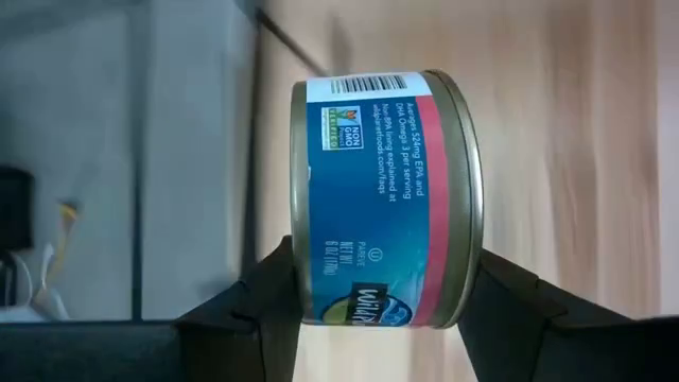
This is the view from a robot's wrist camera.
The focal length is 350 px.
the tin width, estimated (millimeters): 44
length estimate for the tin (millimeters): 70
